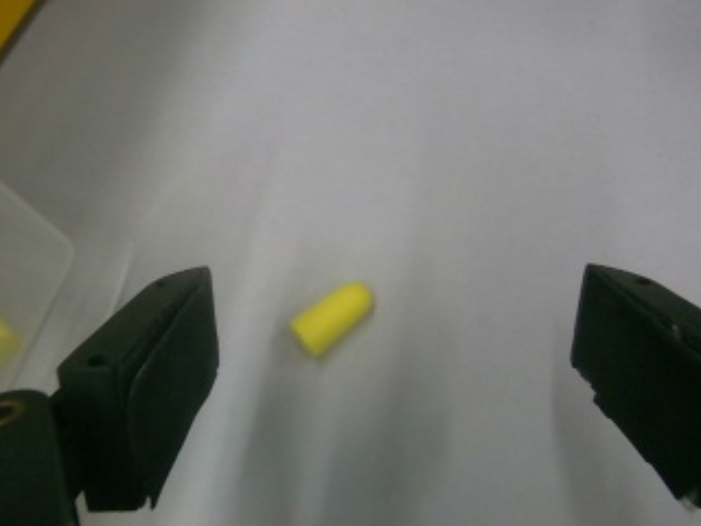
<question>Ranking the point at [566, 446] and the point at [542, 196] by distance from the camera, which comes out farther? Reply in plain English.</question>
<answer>Between the point at [566, 446] and the point at [542, 196], the one lying at greater depth is the point at [542, 196].</answer>
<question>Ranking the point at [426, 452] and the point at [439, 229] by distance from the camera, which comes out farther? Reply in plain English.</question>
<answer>Between the point at [426, 452] and the point at [439, 229], the one lying at greater depth is the point at [439, 229].</answer>
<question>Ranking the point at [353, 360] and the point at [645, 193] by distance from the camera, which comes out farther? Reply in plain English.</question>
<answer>Between the point at [353, 360] and the point at [645, 193], the one lying at greater depth is the point at [645, 193].</answer>
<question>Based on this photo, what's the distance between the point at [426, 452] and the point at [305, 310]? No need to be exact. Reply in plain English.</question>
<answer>Measured point to point, the point at [426, 452] and the point at [305, 310] are 5 cm apart.</answer>
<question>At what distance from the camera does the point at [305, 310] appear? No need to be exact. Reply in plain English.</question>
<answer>Seen from the camera, the point at [305, 310] lies at a depth of 14 cm.</answer>
